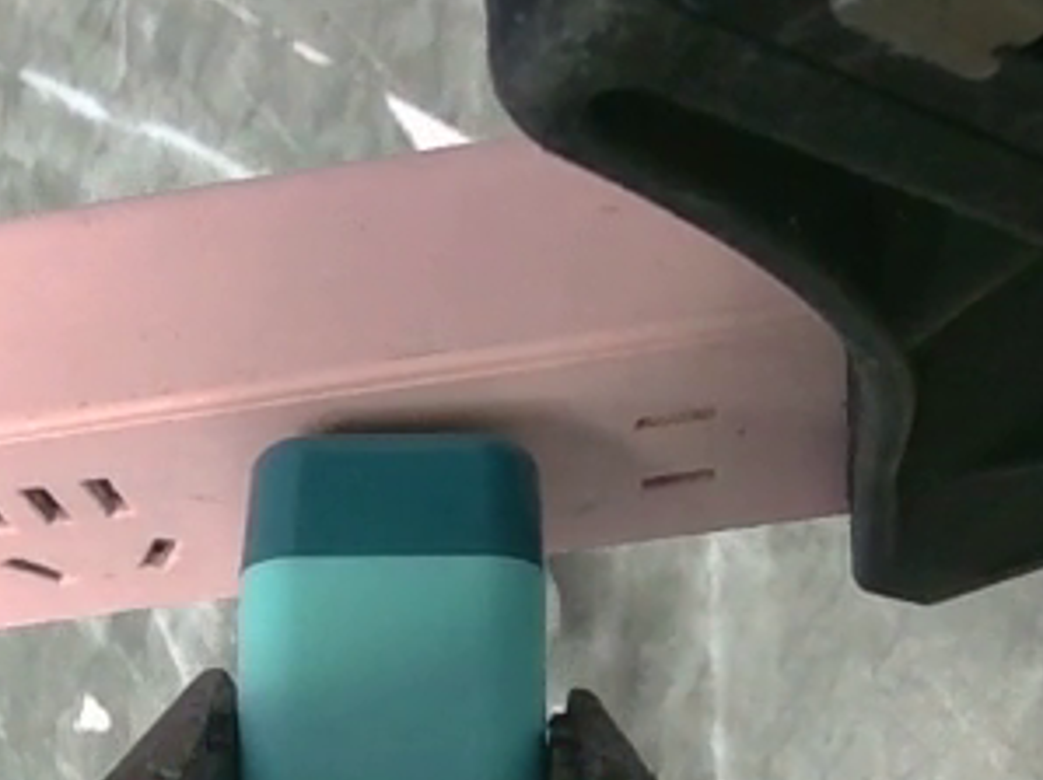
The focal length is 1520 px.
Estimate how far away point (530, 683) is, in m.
0.12
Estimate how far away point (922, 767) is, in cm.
31.1
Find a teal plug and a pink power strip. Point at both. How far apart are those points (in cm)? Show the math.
Teal plug: pixel (393, 715), depth ≈ 12.0 cm
Pink power strip: pixel (229, 403), depth ≈ 12.5 cm
Offset across the image ≈ 2.9 cm
Depth offset = 12.5 - 12.0 = 0.5 cm
Total distance = √(offset across the image² + depth offset²) = √(2.9² + 0.5²) = 2.9 cm
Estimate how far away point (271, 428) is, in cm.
12.8
